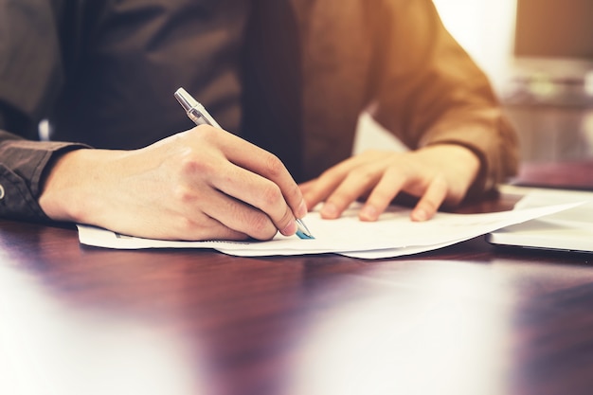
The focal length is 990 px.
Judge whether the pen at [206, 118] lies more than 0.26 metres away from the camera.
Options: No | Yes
Yes
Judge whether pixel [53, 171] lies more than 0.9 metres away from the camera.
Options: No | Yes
No
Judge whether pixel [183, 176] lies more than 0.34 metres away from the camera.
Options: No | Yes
Yes
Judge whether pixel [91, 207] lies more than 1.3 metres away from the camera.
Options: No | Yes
No
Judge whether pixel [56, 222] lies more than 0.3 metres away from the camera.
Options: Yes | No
Yes
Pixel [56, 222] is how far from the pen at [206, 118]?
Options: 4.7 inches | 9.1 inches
4.7 inches
